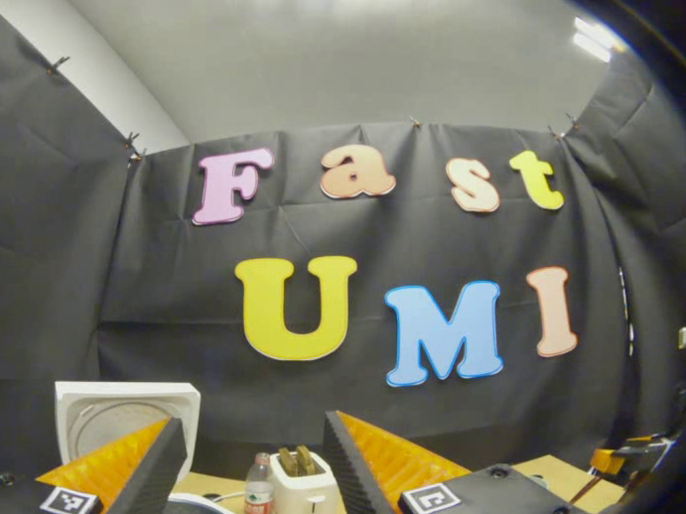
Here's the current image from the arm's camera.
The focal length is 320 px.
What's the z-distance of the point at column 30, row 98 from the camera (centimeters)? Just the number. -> 49.3
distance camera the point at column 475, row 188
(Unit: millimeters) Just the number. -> 1024
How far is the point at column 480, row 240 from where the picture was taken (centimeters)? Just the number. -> 95.4
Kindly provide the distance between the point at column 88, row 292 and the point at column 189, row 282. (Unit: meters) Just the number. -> 0.406
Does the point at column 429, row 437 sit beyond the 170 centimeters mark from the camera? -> No
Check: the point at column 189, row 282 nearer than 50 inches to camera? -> Yes
